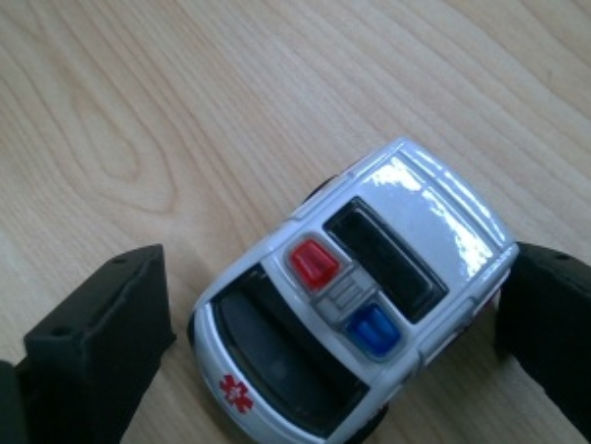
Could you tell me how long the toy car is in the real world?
2.4in
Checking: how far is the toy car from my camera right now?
2.4in
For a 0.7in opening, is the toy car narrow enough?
No
